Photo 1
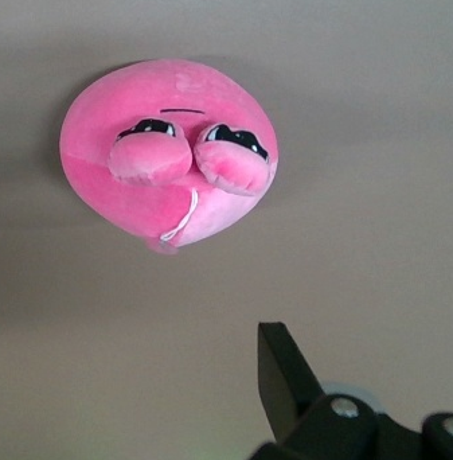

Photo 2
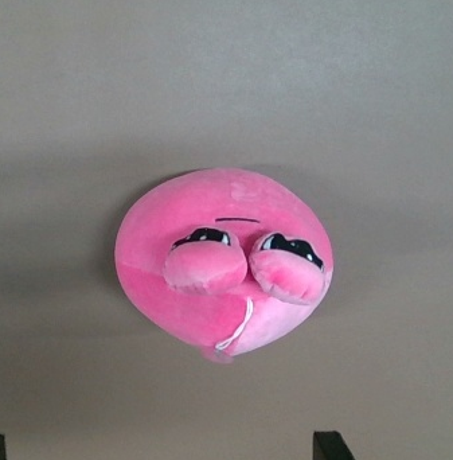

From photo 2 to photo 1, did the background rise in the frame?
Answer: yes
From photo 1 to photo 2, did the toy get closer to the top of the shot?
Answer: no
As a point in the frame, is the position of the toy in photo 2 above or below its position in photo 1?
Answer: below
